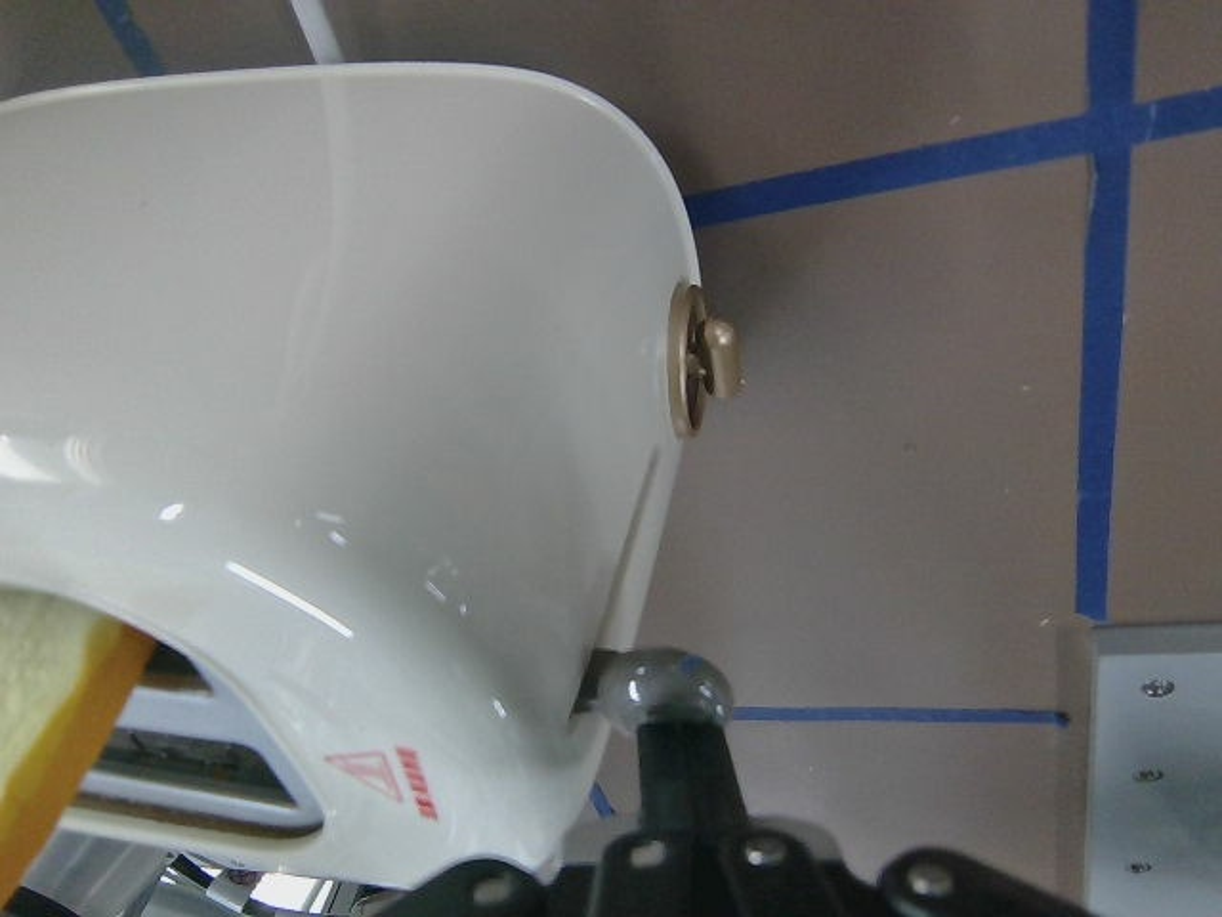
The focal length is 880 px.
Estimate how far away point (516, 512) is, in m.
0.146
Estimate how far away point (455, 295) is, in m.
0.155
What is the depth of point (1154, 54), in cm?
19.5
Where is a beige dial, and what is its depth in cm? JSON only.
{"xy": [695, 363], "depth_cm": 21.6}
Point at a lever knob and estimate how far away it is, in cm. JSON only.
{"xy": [661, 690], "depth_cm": 15.2}
